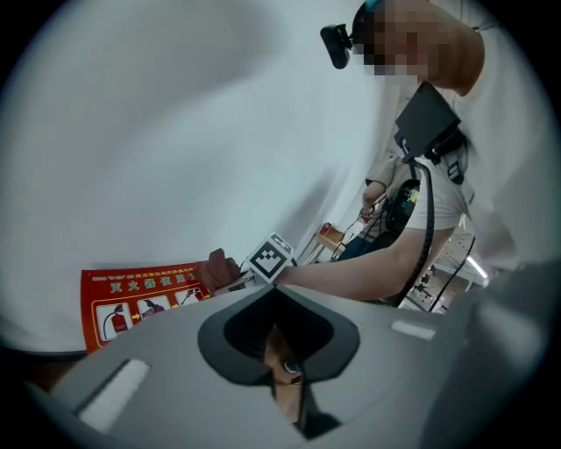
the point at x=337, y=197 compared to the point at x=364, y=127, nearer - the point at x=364, y=127
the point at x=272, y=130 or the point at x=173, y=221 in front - the point at x=173, y=221
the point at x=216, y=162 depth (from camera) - 0.24 meters
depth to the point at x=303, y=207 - 0.69 meters
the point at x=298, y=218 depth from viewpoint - 0.72 meters
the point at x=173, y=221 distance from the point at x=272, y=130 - 0.31 meters
